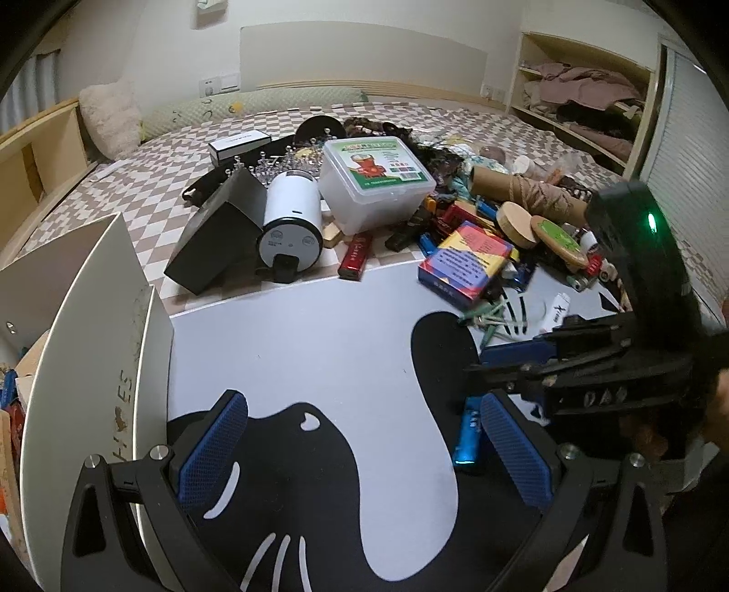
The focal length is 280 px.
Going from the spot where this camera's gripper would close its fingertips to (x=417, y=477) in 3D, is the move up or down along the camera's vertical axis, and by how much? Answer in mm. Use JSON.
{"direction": "down", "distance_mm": 64}

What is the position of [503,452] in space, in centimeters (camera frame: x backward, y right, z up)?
(-8.4, 5.2, -5.2)

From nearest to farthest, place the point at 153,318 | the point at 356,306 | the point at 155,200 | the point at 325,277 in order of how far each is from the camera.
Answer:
the point at 153,318
the point at 356,306
the point at 325,277
the point at 155,200

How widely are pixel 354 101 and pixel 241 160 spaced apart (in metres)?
0.784

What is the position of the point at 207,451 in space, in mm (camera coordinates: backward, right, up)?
(-73, -50, -45)

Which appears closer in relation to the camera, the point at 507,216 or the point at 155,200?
the point at 507,216

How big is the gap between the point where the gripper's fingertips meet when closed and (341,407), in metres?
0.056

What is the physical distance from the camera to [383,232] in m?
0.314

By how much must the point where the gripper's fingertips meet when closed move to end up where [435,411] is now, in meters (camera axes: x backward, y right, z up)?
(-0.045, 0.050, -0.032)

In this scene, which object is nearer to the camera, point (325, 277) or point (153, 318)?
point (153, 318)

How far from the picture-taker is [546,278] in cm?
28.3

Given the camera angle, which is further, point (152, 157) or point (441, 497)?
point (152, 157)

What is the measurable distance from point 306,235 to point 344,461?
182 millimetres

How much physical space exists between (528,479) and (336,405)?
0.133 meters

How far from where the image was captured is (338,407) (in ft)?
0.580

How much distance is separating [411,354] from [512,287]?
14.8cm

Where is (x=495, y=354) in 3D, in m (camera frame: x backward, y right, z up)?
(-0.190, 0.099, -0.032)

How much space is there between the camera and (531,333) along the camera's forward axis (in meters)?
0.224

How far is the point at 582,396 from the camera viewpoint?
87 mm

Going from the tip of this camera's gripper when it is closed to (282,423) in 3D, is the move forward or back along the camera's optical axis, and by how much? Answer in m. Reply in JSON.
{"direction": "forward", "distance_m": 0.036}

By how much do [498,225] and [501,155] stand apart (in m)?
0.214

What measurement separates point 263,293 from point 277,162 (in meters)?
0.247

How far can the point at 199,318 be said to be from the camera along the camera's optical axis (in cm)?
22.2

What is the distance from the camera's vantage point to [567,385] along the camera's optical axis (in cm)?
9.1

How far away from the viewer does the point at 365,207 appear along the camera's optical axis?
0.248 metres

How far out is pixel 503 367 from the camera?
14.4cm

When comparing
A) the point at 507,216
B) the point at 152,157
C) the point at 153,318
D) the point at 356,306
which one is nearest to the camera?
the point at 153,318
